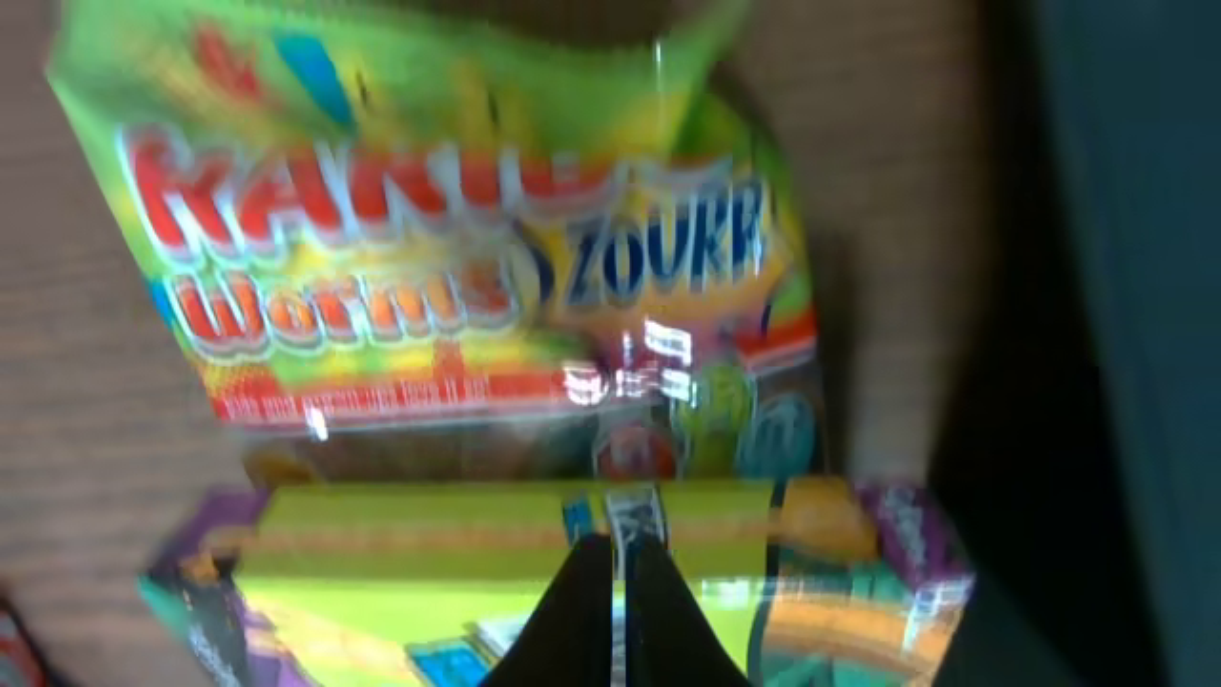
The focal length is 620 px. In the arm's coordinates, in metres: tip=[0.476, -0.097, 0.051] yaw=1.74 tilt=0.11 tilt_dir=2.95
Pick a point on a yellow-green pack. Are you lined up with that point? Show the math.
Yellow-green pack: at (422, 544)
Spot straight below the gripper: (606, 471)
Error right in the picture ≈ -0.034 m
Error up in the picture ≈ -0.010 m
Picture right, in the arm's axes = (cos(yaw), sin(yaw)) = (cos(1.74), sin(1.74)) = (-0.168, 0.986)
Picture up, in the arm's axes = (-sin(yaw), cos(yaw)) = (-0.986, -0.168)
Move = error right × picture right + error up × picture up = -0.034 × (-0.168, 0.986) + (-0.010) × (-0.986, -0.168) = (0.016, -0.032) m
Target = tip + move = (0.476, -0.097) + (0.016, -0.032) = (0.492, -0.129) m
Length of the move = √(0.016² + (-0.032)²) = 0.036 m
Lined up (within 0.02 m)? 0.036 ≥ 0.02, so no
